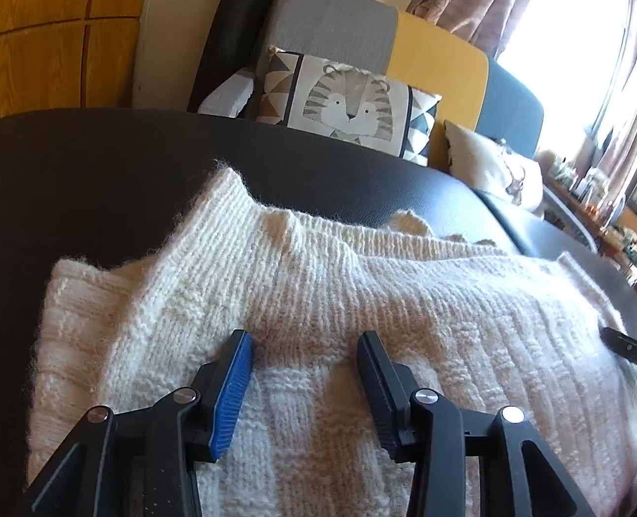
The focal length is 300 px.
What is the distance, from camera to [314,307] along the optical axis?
137 millimetres

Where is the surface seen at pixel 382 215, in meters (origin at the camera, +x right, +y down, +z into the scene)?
(0.061, -0.041, 0.285)

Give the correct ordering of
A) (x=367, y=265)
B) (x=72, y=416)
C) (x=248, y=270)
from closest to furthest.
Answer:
(x=72, y=416) < (x=248, y=270) < (x=367, y=265)

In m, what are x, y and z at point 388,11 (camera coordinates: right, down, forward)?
(0.234, -0.781, 0.698)

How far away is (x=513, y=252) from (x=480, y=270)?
19.1 centimetres

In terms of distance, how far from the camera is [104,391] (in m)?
0.076

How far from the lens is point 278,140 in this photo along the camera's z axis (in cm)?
36.0

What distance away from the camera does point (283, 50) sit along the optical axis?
0.720m

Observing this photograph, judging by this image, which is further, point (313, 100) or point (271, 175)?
point (313, 100)

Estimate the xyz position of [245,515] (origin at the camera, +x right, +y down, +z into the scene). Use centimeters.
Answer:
(-2.1, 7.8, 6.5)

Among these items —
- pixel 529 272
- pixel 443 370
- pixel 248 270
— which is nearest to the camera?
pixel 443 370

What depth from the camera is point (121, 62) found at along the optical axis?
746 millimetres

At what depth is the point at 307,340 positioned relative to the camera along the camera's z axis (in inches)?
4.86

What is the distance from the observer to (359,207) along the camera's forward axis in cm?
28.3

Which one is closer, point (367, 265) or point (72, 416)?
point (72, 416)

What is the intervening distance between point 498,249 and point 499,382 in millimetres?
153

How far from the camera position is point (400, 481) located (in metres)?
0.081

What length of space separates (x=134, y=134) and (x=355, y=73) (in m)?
0.648

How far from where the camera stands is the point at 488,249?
0.748 feet

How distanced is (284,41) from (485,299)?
2.918ft

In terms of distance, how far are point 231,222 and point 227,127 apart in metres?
0.262

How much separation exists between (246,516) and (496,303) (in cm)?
16.4

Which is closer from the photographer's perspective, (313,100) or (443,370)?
(443,370)
